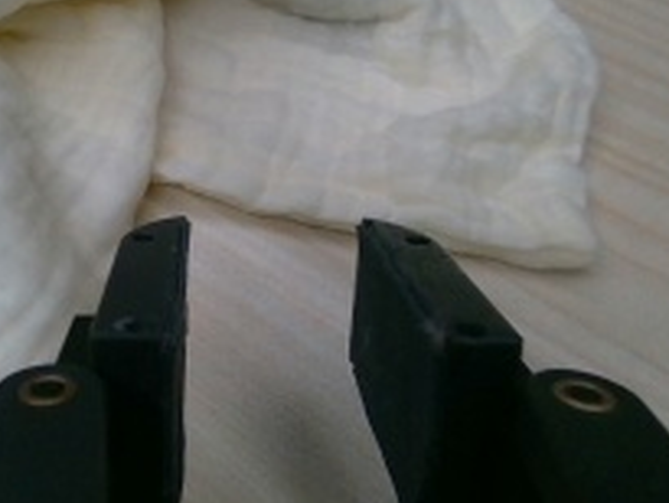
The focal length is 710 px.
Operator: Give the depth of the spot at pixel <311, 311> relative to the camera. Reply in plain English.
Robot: The camera sees the spot at pixel <311, 311> at a depth of 14.3cm.
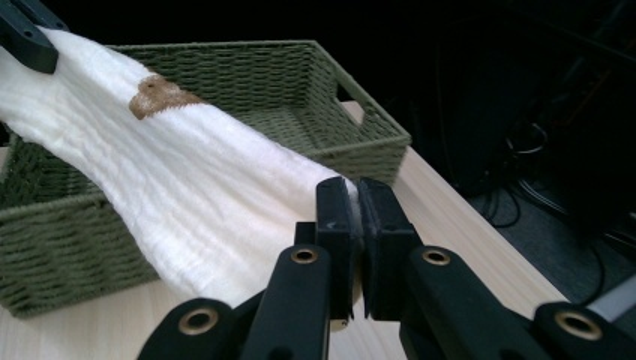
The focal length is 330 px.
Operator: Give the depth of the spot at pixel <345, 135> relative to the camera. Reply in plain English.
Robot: The camera sees the spot at pixel <345, 135> at a depth of 46.8cm.
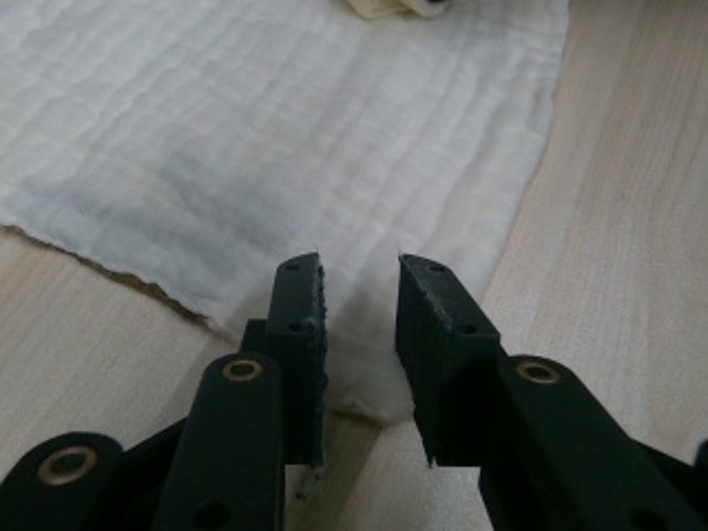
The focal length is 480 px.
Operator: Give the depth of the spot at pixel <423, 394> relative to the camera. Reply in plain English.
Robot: The camera sees the spot at pixel <423, 394> at a depth of 8.2cm.
